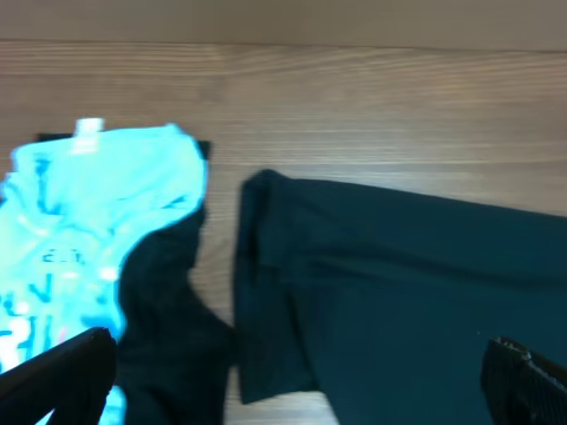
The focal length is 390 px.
Current distance from fingertips to the black fabric at (388, 276)? Round it. Reply in plain English.
=> The gap is 38cm.
What's the distance to the black cloth at (177, 341) from the camera position? Round it. Reply in plain English.
=> Approximately 42cm.
How far left or right of the fingertips is the black cloth at (177, 341)? Round it. Reply in plain English.
=> 13cm to the left to line up with the black cloth at (177, 341).
